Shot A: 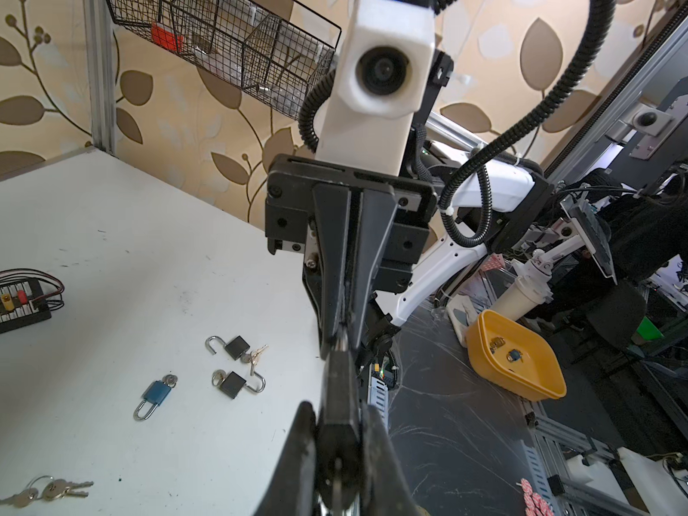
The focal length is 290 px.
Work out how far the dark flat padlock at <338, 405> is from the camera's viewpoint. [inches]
Looks like 3.4 inches.
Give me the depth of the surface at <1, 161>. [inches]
Around 21.8 inches.
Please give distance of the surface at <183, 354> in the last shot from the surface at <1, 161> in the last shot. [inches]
That's roughly 21.1 inches.
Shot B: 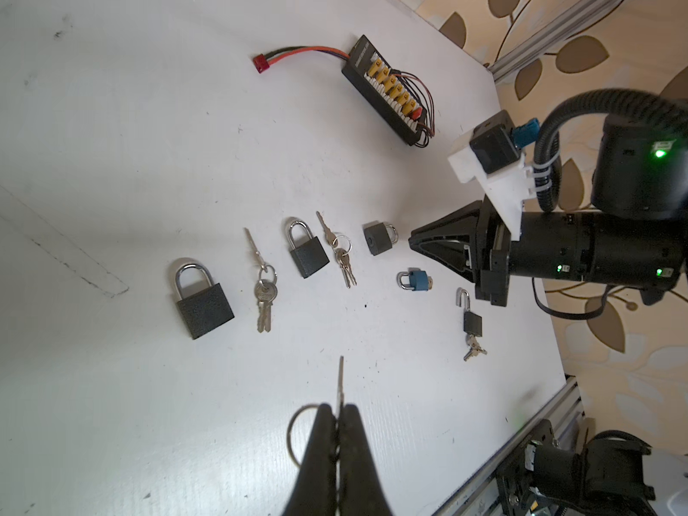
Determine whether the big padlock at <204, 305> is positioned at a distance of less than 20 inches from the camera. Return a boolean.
true
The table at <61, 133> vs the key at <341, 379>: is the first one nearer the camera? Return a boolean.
true
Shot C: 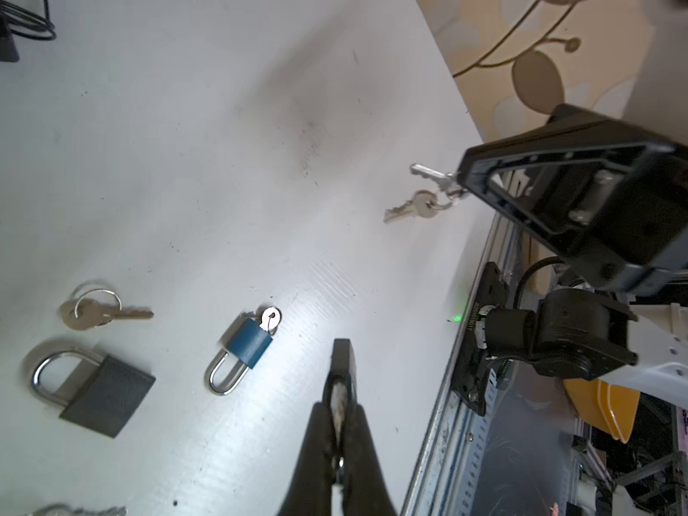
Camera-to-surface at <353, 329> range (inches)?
10.8 inches.
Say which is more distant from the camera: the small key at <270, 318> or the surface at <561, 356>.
That's the surface at <561, 356>.
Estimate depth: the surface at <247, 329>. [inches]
Roughly 7.9 inches.
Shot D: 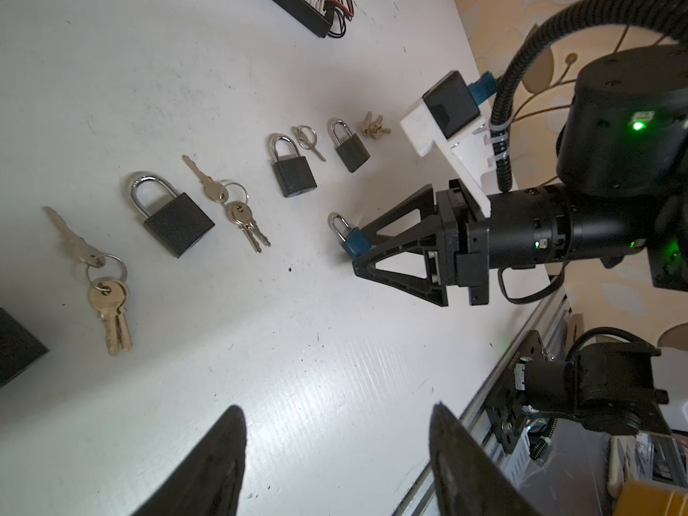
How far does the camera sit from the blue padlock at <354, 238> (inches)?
It's 10.7 inches away.
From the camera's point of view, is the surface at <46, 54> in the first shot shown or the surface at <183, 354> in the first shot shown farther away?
The surface at <46, 54> in the first shot shown, it's more distant.
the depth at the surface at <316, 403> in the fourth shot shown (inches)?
About 9.1 inches from the camera.
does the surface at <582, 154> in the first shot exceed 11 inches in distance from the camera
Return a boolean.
true
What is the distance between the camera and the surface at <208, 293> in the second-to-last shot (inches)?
Somewhere near 7.7 inches.
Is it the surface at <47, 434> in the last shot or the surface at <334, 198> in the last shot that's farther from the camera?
The surface at <334, 198> in the last shot is further.
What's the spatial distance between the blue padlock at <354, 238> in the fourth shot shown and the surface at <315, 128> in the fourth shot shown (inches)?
They're about 4.4 inches apart.
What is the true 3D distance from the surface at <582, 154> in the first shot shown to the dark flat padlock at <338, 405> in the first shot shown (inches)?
Roughly 30.2 inches.
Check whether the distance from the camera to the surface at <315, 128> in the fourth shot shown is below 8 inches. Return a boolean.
false
